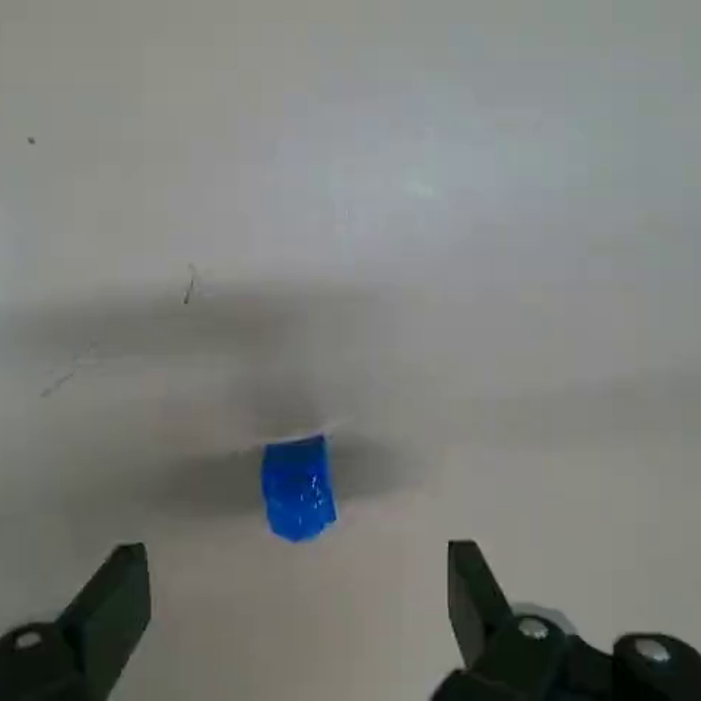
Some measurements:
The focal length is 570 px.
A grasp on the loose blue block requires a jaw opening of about 0.031 metres.
